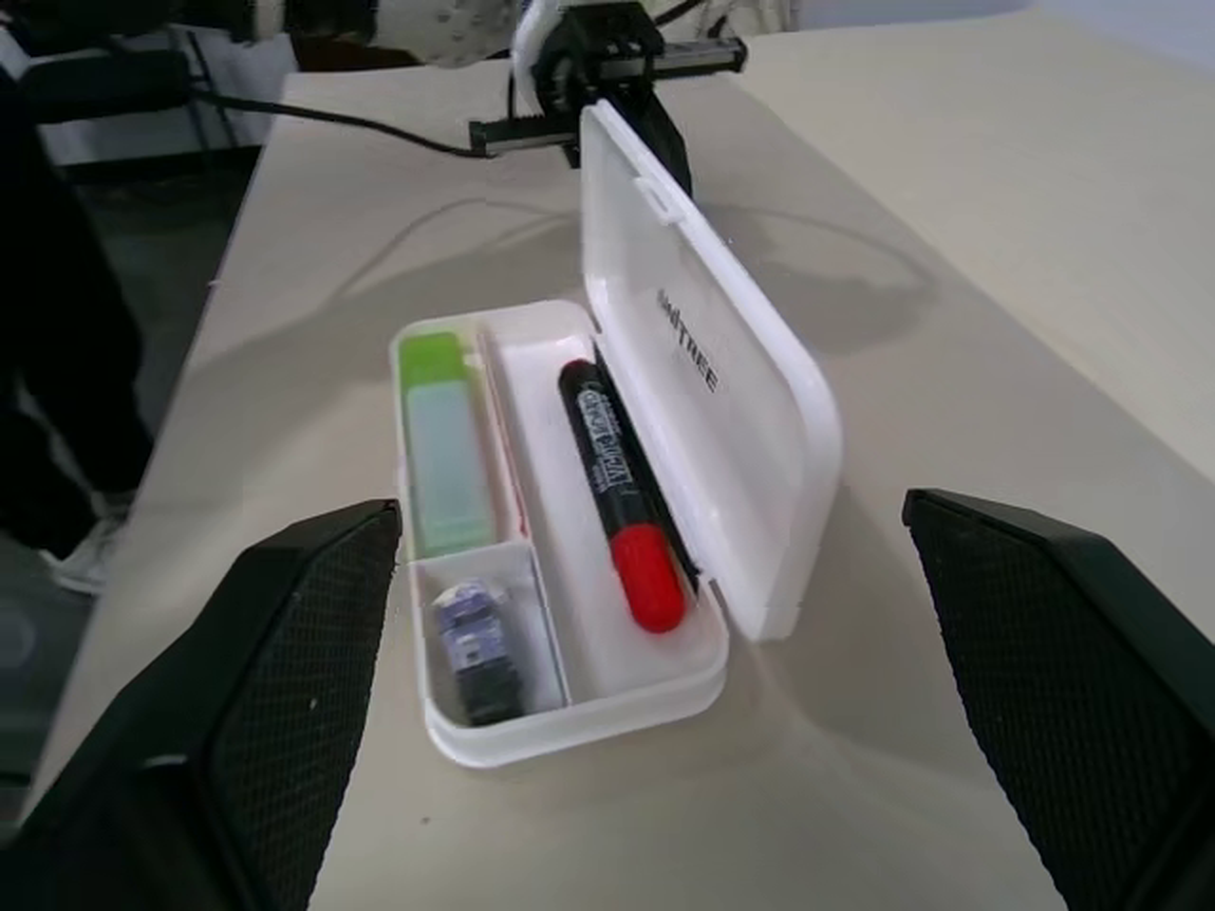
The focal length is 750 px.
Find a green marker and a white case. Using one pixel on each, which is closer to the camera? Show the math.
Green marker: pixel (452, 503), depth ≈ 25.4 cm
White case: pixel (728, 399), depth ≈ 20.2 cm
Depths: 20.2 < 25.4
Answer: white case
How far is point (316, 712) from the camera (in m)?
0.072
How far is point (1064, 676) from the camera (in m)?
0.069
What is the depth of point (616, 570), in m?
0.256
